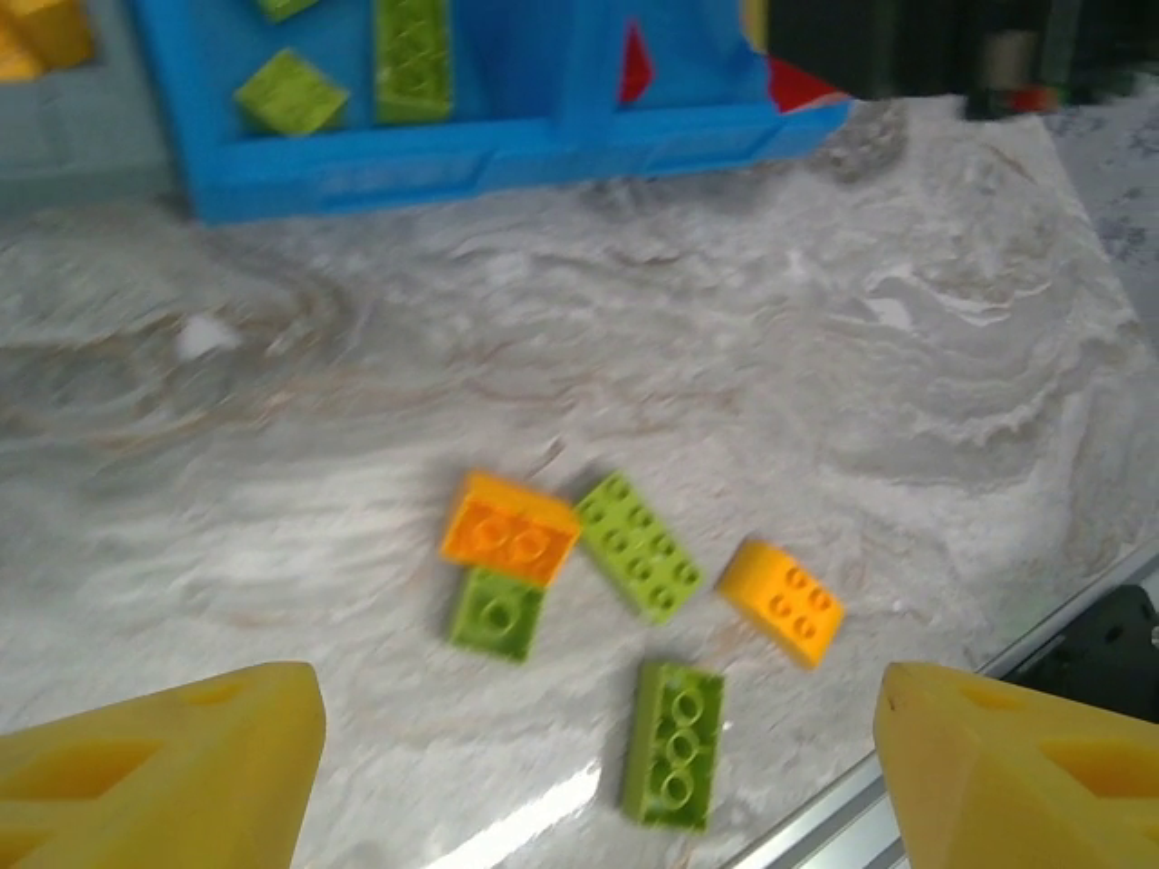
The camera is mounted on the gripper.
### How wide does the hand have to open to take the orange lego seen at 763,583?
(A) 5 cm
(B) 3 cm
B

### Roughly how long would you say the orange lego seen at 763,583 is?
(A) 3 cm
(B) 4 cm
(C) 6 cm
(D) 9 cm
C

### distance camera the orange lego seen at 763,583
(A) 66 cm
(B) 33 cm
B

